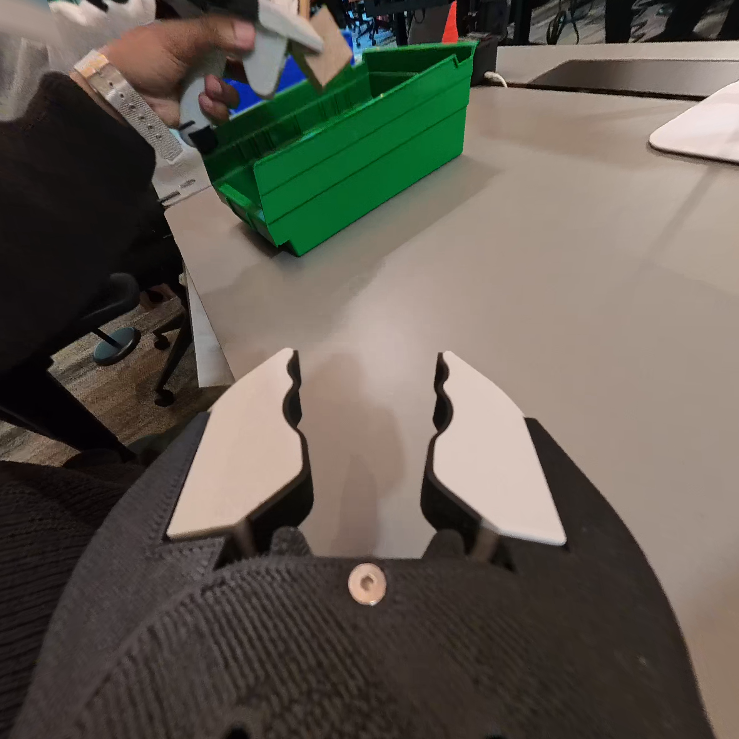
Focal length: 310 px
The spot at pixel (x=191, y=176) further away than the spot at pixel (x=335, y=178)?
Yes
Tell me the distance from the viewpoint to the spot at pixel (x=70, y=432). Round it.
38 cm
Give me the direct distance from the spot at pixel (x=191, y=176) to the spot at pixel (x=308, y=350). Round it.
64 cm
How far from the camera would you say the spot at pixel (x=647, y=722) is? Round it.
4 cm
